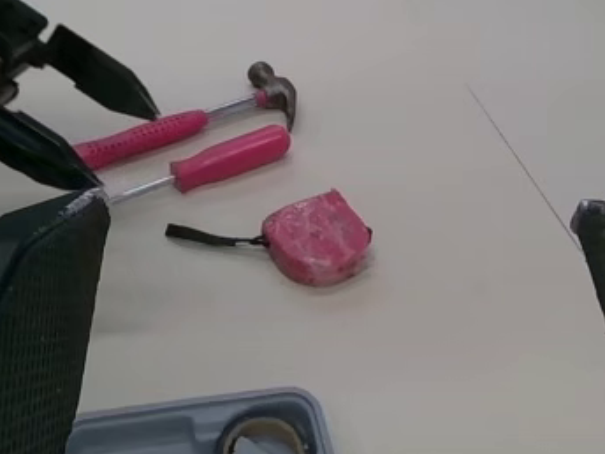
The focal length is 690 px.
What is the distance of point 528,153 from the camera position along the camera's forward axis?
49.5 cm

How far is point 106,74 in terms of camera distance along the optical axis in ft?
1.24

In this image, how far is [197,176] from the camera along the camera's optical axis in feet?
1.45

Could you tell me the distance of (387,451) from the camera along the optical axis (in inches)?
12.68

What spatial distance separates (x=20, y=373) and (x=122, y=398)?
10.90 inches

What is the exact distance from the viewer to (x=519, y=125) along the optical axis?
1.706 feet

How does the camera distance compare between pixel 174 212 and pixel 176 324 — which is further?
pixel 174 212

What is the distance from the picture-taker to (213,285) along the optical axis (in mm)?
389

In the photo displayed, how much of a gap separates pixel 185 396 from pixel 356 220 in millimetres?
140

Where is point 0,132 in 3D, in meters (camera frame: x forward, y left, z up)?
(0.327, 0.147, 0.046)

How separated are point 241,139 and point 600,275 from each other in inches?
14.69

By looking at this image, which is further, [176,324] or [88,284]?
[176,324]

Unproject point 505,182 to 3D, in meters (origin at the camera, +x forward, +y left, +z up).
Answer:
(0.469, -0.138, 0.031)

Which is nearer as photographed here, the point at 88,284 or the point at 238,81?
the point at 88,284

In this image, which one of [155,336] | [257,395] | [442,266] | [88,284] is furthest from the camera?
[442,266]

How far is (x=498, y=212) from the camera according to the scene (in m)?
0.45

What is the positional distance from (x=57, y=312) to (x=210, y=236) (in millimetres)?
326

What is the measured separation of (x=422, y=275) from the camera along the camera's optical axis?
0.40 metres

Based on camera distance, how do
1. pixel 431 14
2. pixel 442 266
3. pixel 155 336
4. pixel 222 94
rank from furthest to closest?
pixel 431 14 → pixel 222 94 → pixel 442 266 → pixel 155 336

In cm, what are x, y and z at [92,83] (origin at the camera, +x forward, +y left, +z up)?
(38.4, 12.1, 8.2)

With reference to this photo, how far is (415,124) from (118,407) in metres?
0.30

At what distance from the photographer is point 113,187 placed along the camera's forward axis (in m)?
0.45
